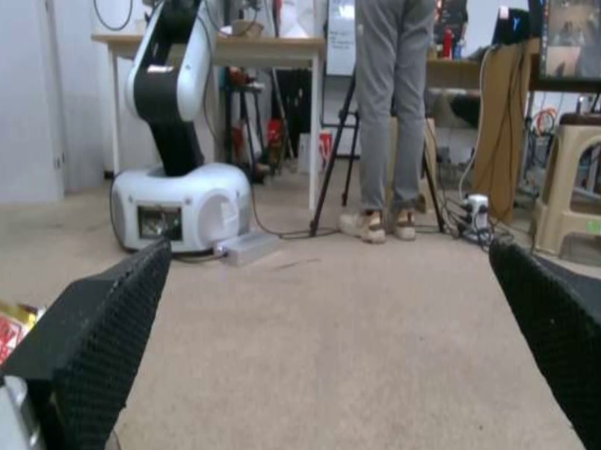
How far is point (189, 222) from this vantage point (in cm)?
125.1

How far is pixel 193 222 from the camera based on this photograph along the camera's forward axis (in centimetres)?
125.2

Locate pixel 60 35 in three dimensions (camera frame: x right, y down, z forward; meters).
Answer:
(-1.245, -0.737, 1.908)

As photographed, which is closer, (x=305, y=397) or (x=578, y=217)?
(x=305, y=397)

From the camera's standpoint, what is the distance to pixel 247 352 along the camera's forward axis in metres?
0.809

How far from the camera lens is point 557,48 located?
4.609ft

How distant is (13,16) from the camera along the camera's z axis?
1673mm

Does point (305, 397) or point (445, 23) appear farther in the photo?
point (445, 23)

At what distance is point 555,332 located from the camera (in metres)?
0.094

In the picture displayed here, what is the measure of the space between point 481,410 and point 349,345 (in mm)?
288

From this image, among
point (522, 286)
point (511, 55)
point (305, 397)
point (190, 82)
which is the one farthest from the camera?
point (511, 55)

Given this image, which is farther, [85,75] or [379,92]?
[85,75]

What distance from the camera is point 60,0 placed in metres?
1.892

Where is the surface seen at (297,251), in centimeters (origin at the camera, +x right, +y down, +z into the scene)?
(-1.5, 7.5, 139.2)

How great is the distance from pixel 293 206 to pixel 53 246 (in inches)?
42.80

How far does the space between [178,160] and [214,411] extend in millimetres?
859

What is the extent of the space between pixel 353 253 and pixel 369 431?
0.792 m

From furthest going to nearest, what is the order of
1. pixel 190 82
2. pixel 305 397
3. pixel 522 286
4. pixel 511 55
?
pixel 511 55 → pixel 190 82 → pixel 305 397 → pixel 522 286

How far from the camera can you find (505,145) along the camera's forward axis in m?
1.751

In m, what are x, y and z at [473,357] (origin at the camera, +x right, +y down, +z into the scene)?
(0.389, 0.225, 0.821)

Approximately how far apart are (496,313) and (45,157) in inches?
80.40

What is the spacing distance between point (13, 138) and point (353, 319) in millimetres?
1820

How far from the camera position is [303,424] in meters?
0.626
